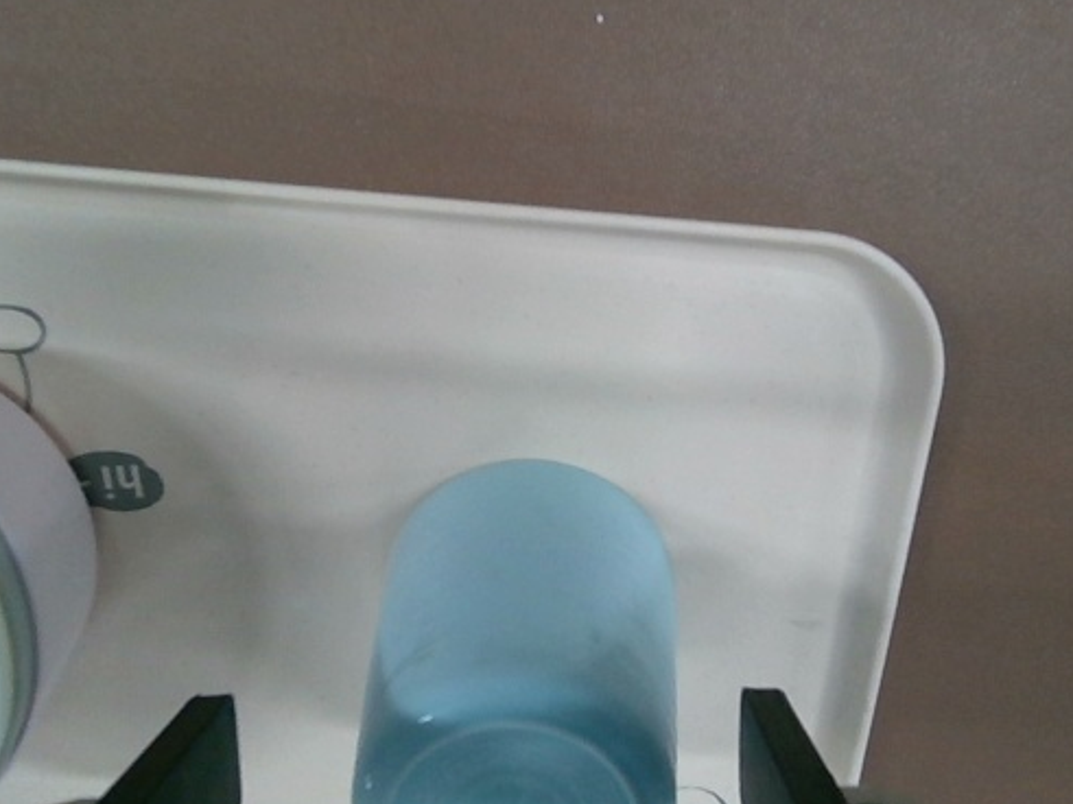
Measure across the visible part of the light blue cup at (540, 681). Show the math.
Real size ≈ 5.7 cm
Opposite edges: (370, 681), (674, 681)
Apparent size = 674 - 370 = 304 px
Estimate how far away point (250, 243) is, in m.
0.20
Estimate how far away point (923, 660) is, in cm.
22.9
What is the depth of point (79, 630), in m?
0.20
